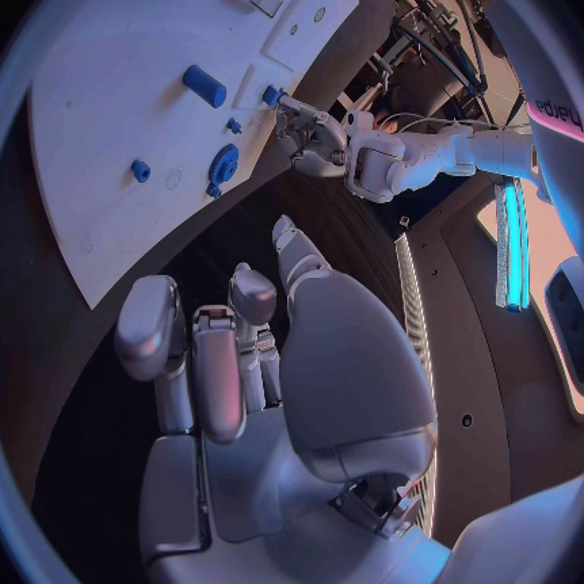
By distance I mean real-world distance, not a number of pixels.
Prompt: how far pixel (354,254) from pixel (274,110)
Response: About 1.444 m

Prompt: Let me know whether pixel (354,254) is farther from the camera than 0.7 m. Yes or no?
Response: Yes

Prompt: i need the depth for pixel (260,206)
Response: About 1.047 m

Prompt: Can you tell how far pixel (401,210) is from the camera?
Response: About 2.459 m

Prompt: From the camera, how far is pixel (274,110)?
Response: About 0.275 m

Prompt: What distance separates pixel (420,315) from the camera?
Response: About 1.588 m

